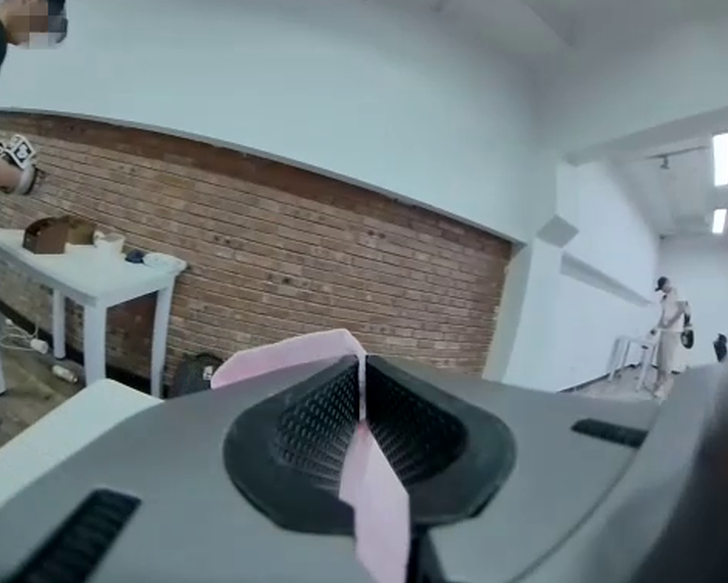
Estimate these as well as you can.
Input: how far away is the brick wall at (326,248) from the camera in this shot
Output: 1212mm
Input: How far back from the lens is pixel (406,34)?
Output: 957mm
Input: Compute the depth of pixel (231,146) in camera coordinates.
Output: 888mm
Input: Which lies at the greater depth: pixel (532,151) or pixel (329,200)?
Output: pixel (532,151)
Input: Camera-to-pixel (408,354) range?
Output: 1483mm
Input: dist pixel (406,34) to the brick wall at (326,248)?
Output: 1534mm
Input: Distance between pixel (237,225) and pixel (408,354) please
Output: 1238mm
